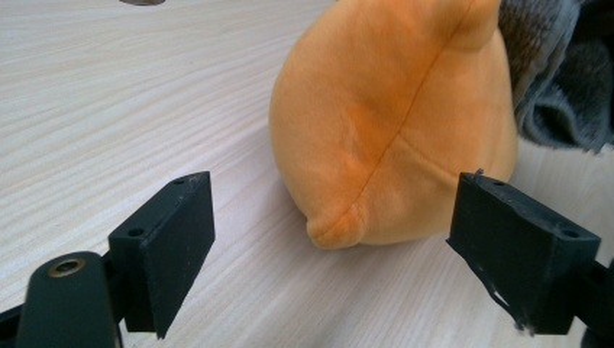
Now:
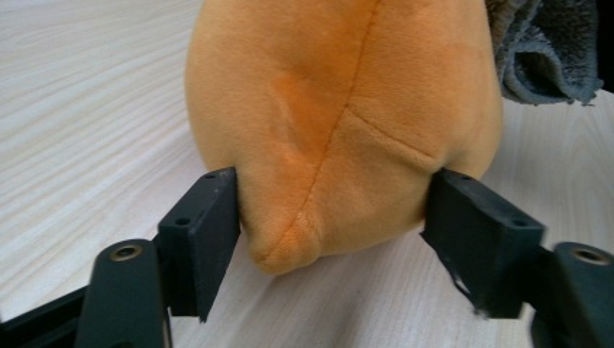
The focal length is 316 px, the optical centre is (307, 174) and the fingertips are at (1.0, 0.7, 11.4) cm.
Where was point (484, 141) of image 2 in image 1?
[496, 170]
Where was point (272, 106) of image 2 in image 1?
[344, 126]
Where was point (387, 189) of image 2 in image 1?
[419, 197]
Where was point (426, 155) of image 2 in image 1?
[452, 175]
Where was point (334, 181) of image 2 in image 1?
[381, 185]
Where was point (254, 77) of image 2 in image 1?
[333, 103]
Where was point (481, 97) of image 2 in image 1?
[496, 139]
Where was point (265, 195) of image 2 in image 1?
[329, 188]
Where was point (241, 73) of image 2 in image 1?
[323, 99]
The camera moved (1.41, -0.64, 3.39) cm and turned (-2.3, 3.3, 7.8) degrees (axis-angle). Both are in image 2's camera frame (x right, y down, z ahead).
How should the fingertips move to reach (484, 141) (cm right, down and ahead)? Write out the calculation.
In image 1: (496, 170)
Lens distortion: small, but the parallax is too slight for a reliable depth
Estimated depth: about 10.6 cm
Right of the camera = (x - centre x) * depth / focal length = (484 - 307) * 10.6 / 316 = 5.9 cm
Down from the camera = (y - centre y) * depth / focal length = (141 - 174) * 10.6 / 316 = -1.1 cm
Offset = (right, down, depth) - fingertips = (5.9, -1.1, 10.6) - (1.0, 0.7, 11.4) = (4.9, -1.8, -0.8) cm
Between the fingers? no
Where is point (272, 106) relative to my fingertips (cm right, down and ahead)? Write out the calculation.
In image 1: (344, 126)
Lens distortion: small
With the camera's turn undone = (344, 126) rotated by (2.3, -3.3, -7.8) degrees = (318, 110)
Parallax in x = 318 - 272 = 46 px
Pixels from centre = 318 - 307 = 11 px
Depth = (focal length * move right - pixels from centre * move ahead) / parallax = (316 * 1.41 - 11 * 3.39) / 46 = (445.56 - 37.29) / 46 = 408.27 / 46 = 8.9 cm
Right of the camera = (x - centre x) * depth / focal length = (272 - 307) * 8.9 / 316 = -1.0 cm
Down from the camera = (y - centre y) * depth / focal length = (106 - 174) * 8.9 / 316 = -1.9 cm
Offset = (right, down, depth) - fingertips = (-1.0, -1.9, 8.9) - (1.0, 0.7, 11.4) = (-2.0, -2.6, -2.5) cm
Between the fingers? no
